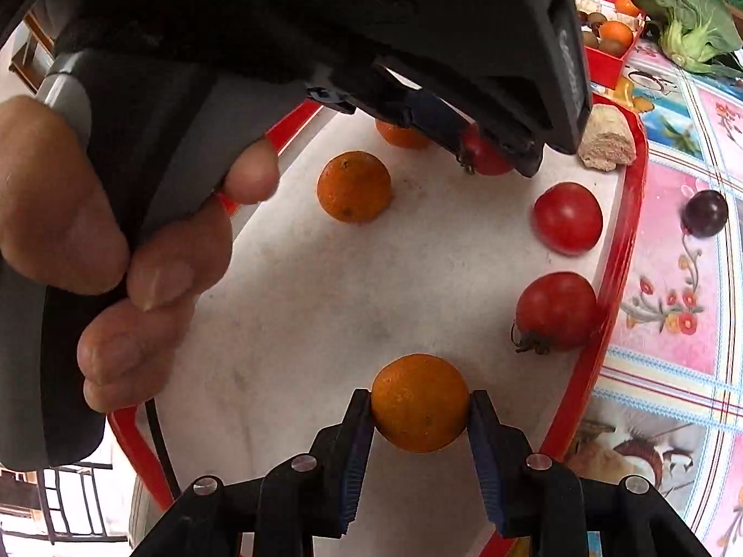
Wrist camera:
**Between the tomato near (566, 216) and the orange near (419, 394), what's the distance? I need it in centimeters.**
About 9.2 cm.

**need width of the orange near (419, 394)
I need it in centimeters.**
About 3.3 cm.

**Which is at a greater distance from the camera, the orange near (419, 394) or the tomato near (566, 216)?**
The tomato.

